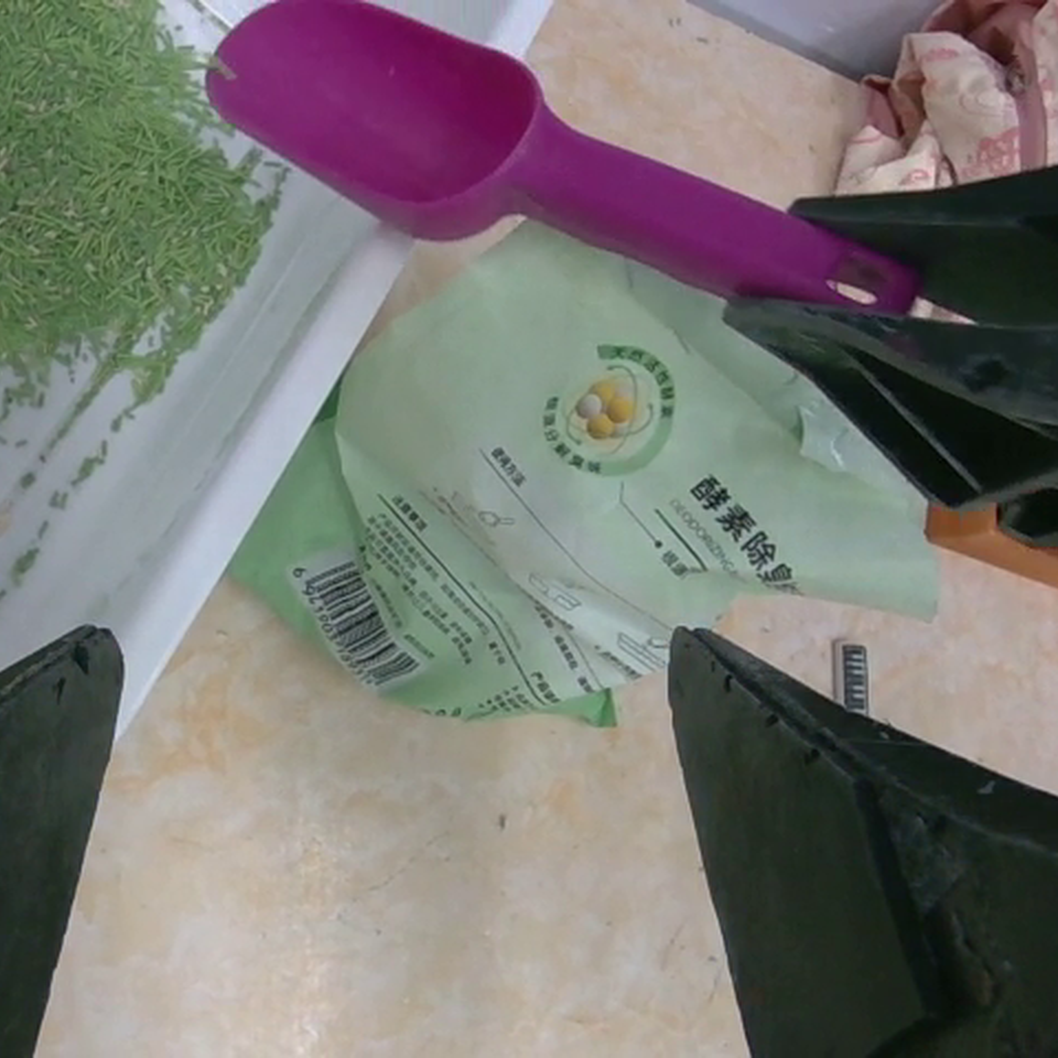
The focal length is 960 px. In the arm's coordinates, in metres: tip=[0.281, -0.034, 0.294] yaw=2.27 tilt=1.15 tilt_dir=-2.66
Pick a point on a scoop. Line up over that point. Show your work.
Scoop: at (386, 104)
Where the gripper would land: (97, 717)
Offset right in the image ≈ 0.045 m
Offset up in the image ≈ 0.183 m
Image right, in the arm's axes = (cos(yaw), sin(yaw)) = (cos(2.27), sin(2.27)) = (-0.644, 0.765)
Image up, in the arm's axes = (-sin(yaw), cos(yaw)) = (-0.765, -0.644)
Move = offset right × image right + offset up × image up = 0.045 × (-0.644, 0.765) + 0.183 × (-0.765, -0.644) = (-0.169, -0.083) m
New position = tip + move = (0.281, -0.034) + (-0.169, -0.083) = (0.112, -0.117) m
Length of the move = √((-0.169)² + (-0.083)²) = 0.188 m
Already lined up (within 0.02 m)? 0.188 ≥ 0.02, so no
